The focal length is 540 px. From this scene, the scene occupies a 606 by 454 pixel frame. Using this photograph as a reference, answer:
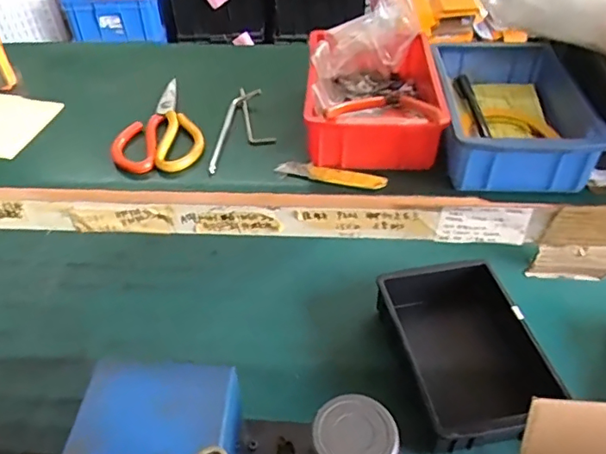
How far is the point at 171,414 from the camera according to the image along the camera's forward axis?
467 millimetres

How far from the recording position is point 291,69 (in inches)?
28.36

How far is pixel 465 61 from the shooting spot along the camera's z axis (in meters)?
0.60

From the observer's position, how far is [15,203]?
1.745 ft

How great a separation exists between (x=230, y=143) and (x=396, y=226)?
190 millimetres

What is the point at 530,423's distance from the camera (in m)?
0.49

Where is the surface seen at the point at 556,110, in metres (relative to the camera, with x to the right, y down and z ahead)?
(0.259, -0.119, 0.558)

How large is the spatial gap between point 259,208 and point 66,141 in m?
0.35

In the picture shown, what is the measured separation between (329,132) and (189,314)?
0.54 m

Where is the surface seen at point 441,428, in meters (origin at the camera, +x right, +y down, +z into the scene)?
(0.186, 0.270, 0.728)

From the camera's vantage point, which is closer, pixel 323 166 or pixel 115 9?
pixel 323 166

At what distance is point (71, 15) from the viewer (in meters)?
2.42

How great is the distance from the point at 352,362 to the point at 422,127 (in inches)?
19.40

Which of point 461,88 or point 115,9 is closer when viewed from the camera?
point 461,88

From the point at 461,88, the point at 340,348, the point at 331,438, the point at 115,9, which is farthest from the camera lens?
the point at 115,9

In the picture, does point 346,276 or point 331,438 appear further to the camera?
point 346,276

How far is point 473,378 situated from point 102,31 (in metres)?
2.32

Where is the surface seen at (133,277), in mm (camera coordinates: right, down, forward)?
(-311, 93, 985)

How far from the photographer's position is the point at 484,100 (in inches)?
23.23

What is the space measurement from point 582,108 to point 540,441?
31.1 centimetres

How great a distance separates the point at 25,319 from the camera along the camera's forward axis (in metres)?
0.96

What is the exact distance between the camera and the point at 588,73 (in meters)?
0.51

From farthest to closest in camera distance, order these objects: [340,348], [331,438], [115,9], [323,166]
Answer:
[115,9]
[340,348]
[323,166]
[331,438]
